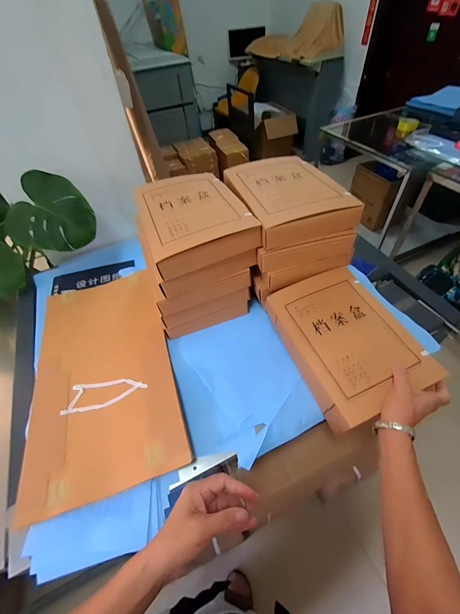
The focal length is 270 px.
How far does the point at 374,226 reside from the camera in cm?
243.1

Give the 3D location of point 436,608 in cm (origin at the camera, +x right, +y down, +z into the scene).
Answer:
(23.3, 33.9, 30.7)

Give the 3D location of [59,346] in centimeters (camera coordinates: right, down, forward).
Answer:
(-42.6, 9.9, 68.3)

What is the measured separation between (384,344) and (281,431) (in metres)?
0.275

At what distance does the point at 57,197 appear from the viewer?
74.9 centimetres

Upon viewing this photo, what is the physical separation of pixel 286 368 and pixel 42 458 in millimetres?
520

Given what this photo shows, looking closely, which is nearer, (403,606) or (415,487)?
(403,606)

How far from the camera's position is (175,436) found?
542 millimetres

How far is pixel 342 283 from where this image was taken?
64.2 centimetres

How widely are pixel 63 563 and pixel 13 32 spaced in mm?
1084

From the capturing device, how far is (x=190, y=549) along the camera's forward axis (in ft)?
1.065

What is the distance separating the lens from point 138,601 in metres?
0.316

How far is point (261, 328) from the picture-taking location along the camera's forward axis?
711mm

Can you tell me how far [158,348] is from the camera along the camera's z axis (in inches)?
26.17

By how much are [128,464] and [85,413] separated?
0.152m

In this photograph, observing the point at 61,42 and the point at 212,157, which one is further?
the point at 212,157

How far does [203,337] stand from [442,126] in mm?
1959

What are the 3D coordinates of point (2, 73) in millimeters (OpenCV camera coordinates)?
(-538, -552, 645)

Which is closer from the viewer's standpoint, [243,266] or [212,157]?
[243,266]

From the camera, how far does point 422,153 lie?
5.203 ft

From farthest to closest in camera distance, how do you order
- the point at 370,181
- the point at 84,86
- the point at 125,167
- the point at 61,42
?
1. the point at 370,181
2. the point at 125,167
3. the point at 84,86
4. the point at 61,42

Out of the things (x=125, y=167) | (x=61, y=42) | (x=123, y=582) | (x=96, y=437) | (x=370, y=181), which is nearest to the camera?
(x=123, y=582)

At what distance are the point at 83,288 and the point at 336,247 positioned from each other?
0.735m
